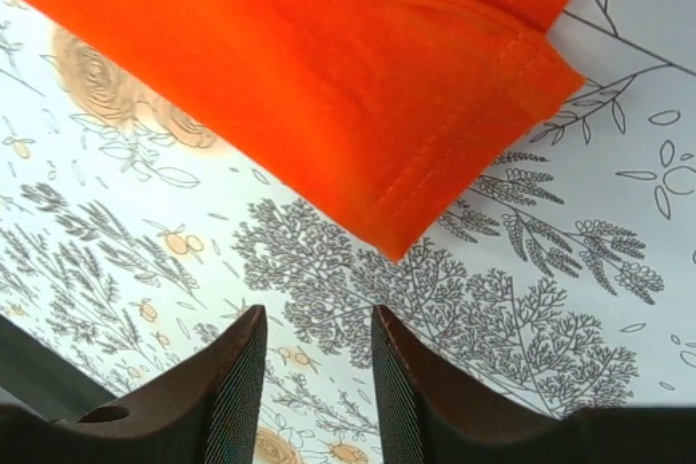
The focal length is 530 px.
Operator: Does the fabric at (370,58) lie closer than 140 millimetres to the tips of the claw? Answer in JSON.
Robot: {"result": true}
